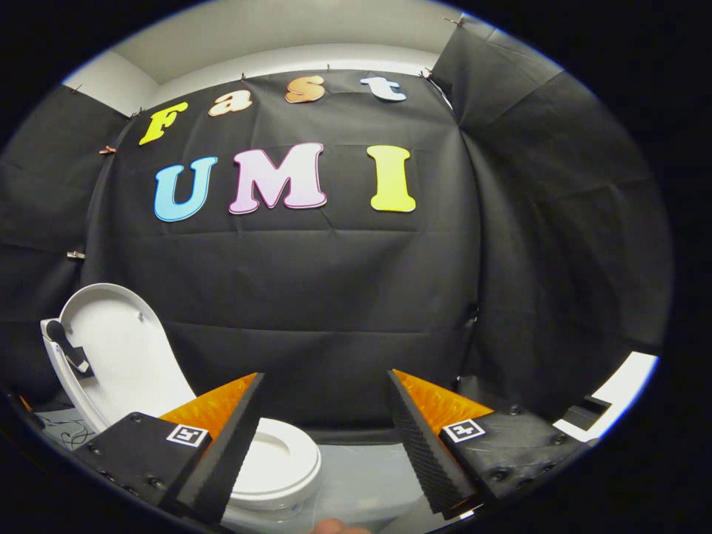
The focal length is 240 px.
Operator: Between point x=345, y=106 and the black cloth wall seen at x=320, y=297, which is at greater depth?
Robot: My answer is point x=345, y=106.
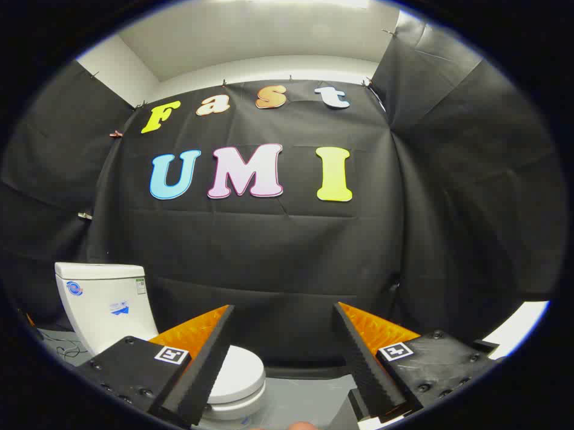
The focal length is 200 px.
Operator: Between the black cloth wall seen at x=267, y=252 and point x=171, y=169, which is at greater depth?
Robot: My answer is point x=171, y=169.
